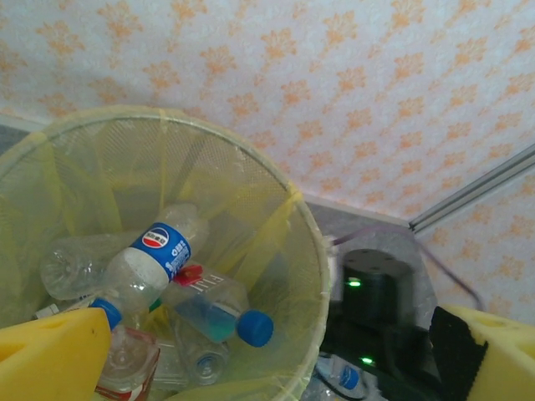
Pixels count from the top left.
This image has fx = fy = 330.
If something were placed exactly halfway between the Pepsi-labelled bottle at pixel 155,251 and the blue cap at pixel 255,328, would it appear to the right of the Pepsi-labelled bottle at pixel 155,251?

yes

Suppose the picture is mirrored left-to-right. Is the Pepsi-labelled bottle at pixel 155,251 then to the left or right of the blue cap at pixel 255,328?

right

